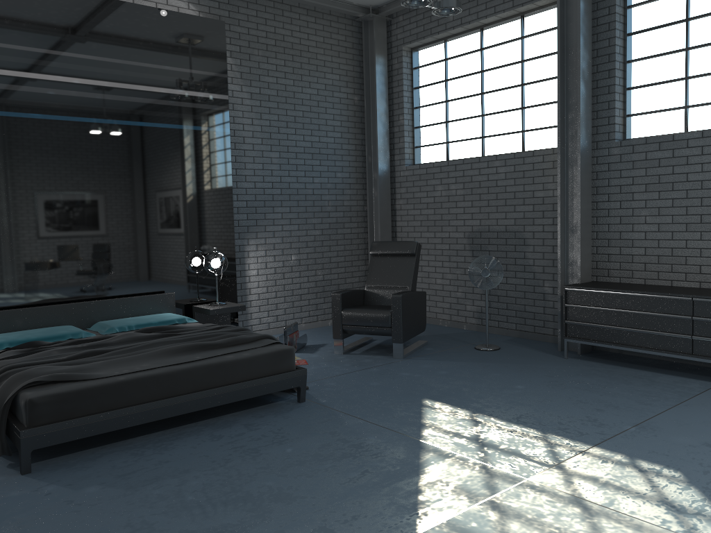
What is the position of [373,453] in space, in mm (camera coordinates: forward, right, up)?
(3565, 107, -1083)

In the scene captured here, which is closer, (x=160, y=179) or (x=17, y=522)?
(x=17, y=522)

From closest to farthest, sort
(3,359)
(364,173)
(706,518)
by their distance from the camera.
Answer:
1. (706,518)
2. (3,359)
3. (364,173)

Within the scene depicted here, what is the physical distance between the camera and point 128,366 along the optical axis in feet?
13.2

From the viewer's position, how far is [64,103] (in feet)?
18.4

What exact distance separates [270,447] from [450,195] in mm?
4447

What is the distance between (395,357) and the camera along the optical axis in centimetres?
592

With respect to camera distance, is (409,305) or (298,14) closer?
(409,305)

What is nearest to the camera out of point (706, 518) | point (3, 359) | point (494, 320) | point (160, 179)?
point (706, 518)

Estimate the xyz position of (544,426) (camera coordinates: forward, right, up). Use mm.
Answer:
(3929, 1203, -1021)

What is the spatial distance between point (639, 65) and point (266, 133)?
3.96 m

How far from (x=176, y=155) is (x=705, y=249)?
16.5 ft

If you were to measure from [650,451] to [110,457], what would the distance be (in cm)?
311

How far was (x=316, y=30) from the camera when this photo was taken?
7535 millimetres

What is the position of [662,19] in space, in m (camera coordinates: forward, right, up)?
(5.54, 2.76, 2.23)

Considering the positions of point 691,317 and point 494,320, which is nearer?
point 691,317

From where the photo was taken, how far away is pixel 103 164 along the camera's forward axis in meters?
5.85

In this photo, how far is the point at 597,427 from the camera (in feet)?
12.8

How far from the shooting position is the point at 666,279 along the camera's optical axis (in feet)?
18.0

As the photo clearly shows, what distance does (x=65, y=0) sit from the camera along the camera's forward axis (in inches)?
220

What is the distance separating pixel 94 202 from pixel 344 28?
3.92 meters

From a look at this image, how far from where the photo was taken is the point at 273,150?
7222 mm

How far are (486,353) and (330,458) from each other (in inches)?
114
